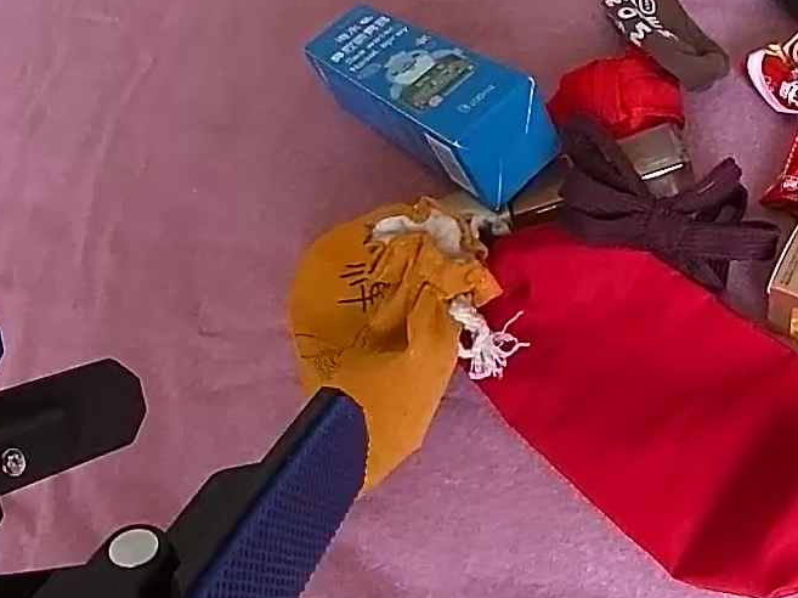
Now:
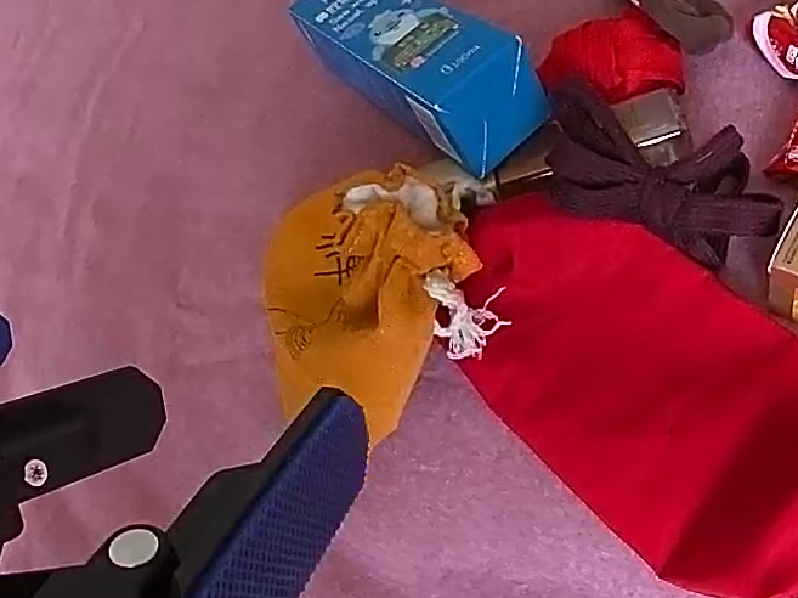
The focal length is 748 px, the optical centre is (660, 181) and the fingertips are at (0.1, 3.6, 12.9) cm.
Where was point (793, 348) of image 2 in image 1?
[792, 362]
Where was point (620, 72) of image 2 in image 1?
[624, 109]
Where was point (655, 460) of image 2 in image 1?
[664, 467]
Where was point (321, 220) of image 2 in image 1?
[348, 250]
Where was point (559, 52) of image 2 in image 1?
[567, 91]
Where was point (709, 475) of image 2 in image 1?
[716, 481]
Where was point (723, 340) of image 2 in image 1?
[725, 356]
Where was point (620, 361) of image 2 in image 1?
[630, 378]
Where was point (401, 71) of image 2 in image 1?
[420, 109]
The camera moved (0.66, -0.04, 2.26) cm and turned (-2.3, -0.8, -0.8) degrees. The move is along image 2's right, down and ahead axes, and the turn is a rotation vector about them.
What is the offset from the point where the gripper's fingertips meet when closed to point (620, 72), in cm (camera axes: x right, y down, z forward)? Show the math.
Same point in image 1: (624, 109)
Lens distortion: small
With the camera's turn undone = (624, 109) rotated by (2.3, 0.8, 0.8) degrees = (636, 78)
Parallax in x = 636 - 620 = 16 px
Pixels from centre = 636 - 660 = -24 px
Depth = (focal length * move right - pixels from centre * move ahead) / parallax = (748 * 0.66 - (-24) * 2.26) / 16 = (493.68 - (-54.24)) / 16 = 547.92 / 16 = 34.2 cm
Right of the camera = (x - centre x) * depth / focal length = (620 - 660) * 34.2 / 748 = -1.8 cm
Down from the camera = (y - centre y) * depth / focal length = (72 - 181) * 34.2 / 748 = -5.0 cm
Offset = (right, down, depth) - fingertips = (-1.8, -5.0, 34.2) - (0.1, 3.6, 12.9) = (-1.9, -8.6, 21.3) cm
Is that point where the fingertips would close? no
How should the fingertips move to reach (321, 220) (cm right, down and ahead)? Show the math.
Same point in image 1: (348, 250)
Lens distortion: too large to triangulate
Depth by eye: about 29.9 cm
Right of the camera: about -14.6 cm
Down from the camera: about 1.7 cm
Offset = (right, down, depth) - fingertips = (-14.6, 1.7, 29.9) - (0.1, 3.6, 12.9) = (-14.7, -1.9, 17.0) cm
Is that point where the fingertips would close? no
